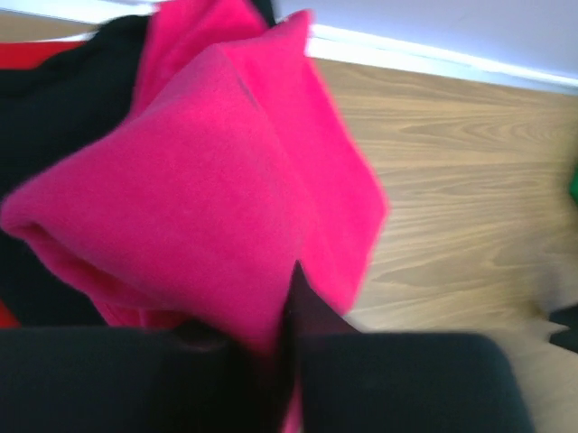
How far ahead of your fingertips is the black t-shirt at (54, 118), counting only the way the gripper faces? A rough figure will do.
84 millimeters in the pointing direction.
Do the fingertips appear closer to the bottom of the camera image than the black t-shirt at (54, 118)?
Yes.
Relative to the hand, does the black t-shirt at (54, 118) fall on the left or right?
It's left for the black t-shirt at (54, 118).
